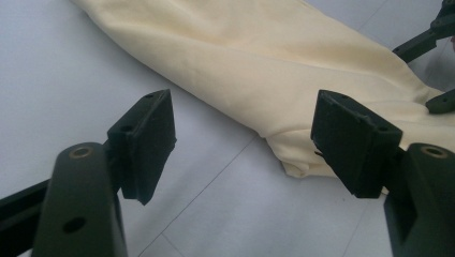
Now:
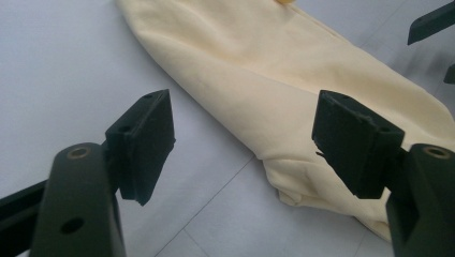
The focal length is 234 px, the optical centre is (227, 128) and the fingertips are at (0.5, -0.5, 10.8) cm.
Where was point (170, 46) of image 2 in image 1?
[148, 35]
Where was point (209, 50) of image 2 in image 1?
[189, 35]
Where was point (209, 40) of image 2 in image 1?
[186, 24]
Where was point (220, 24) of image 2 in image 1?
[193, 6]
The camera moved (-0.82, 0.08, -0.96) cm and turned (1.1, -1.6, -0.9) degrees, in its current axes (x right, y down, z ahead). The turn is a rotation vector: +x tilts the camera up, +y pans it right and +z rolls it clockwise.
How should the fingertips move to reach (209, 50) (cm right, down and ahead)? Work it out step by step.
In image 1: (189, 35)
Lens distortion: small
With the camera's turn undone = (189, 35) rotated by (-1.1, 1.6, 0.9) degrees = (197, 40)
Shift in x = 197 - 209 = -12 px
Pixels from centre = 197 - 227 = -30 px
Depth = (focal length × move right - pixels from centre × move ahead) / shift = (234 × (-0.82) - (-30) × (-0.96)) / (-12) = (-191.88 - 28.8) / (-12) = -220.68 / (-12) = 18.4 cm
Right of the camera = (x - centre x) × depth / focal length = (209 - 227) × 18.4 / 234 = -1.4 cm
Down from the camera = (y - centre y) × depth / focal length = (50 - 128) × 18.4 / 234 = -6.1 cm
Offset = (right, down, depth) - fingertips = (-1.4, -6.1, 18.4) - (0.5, -0.5, 10.8) = (-1.9, -5.6, 7.6) cm
Between the fingers? no
